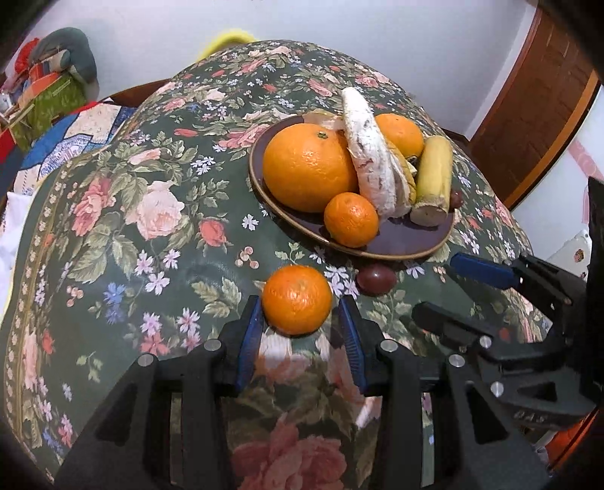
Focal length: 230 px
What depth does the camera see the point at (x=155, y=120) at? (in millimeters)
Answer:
About 208 mm from the camera.
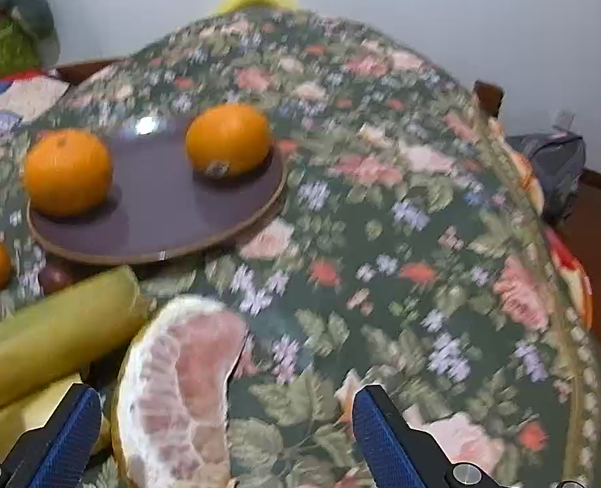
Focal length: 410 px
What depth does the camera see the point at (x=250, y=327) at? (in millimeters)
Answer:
About 205 mm from the camera.
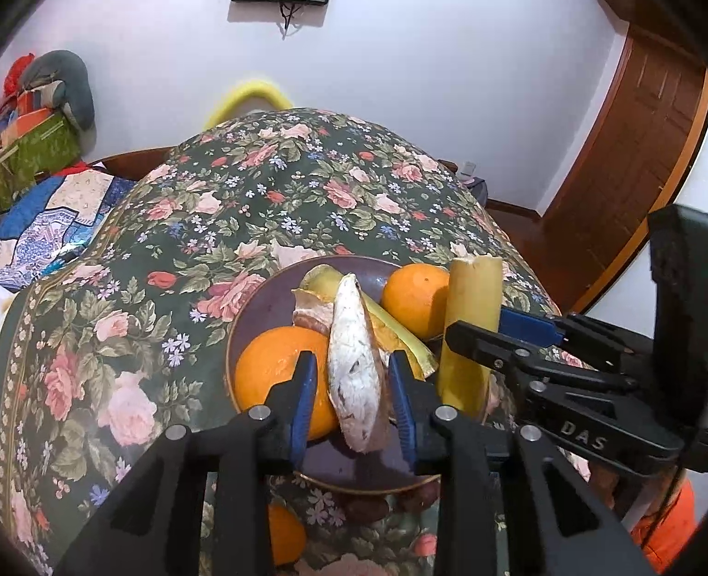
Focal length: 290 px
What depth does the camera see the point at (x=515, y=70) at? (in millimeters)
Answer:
About 1038 mm from the camera.
